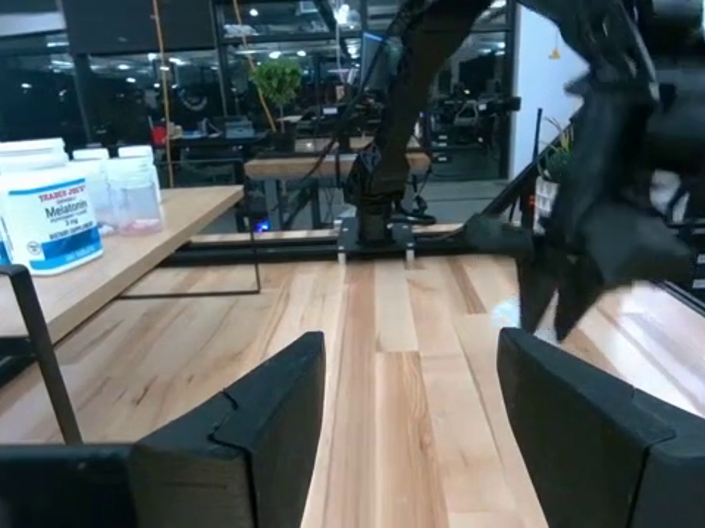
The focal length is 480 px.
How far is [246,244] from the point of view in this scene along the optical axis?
0.810m

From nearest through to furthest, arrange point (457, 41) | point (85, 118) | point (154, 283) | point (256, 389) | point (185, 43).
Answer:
point (256, 389) → point (457, 41) → point (154, 283) → point (185, 43) → point (85, 118)

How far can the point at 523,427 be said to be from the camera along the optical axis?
3.55 inches

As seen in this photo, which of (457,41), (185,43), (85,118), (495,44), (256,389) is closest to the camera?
(256,389)

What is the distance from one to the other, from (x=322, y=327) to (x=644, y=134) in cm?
36.3

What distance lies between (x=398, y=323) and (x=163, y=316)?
296mm

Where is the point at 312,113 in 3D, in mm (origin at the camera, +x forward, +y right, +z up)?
(2527, -212, 795)

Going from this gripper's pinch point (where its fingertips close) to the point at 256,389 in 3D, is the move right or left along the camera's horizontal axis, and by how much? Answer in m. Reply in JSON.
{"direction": "left", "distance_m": 0.028}

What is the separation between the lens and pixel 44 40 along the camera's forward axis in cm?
313.6

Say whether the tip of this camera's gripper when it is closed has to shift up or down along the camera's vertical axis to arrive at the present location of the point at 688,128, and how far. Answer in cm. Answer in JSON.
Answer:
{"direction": "up", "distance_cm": 10.5}

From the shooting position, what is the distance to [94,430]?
392mm

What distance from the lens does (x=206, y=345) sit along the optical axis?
1.713 feet

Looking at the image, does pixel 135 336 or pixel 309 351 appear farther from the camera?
pixel 135 336

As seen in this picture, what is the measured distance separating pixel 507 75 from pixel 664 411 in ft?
12.574

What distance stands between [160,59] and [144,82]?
0.593 ft

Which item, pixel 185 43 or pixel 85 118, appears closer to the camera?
pixel 185 43

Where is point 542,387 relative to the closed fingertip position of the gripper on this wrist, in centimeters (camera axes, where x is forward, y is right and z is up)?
(-2.7, 2.0, -0.1)

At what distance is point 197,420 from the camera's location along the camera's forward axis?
6.6cm

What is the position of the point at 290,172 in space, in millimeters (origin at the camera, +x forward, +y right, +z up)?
(1788, -232, 342)

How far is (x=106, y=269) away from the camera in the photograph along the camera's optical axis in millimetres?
320

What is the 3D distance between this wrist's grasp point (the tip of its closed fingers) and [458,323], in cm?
44.0

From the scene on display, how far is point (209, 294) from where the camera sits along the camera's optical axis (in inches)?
26.03

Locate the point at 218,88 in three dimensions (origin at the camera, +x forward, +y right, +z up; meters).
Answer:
(3.021, -0.844, 1.104)

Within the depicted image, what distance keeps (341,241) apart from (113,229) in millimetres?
402

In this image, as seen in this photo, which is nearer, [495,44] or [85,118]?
[85,118]

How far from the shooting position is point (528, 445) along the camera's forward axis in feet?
0.290

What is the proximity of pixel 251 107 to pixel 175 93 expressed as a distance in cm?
48.5
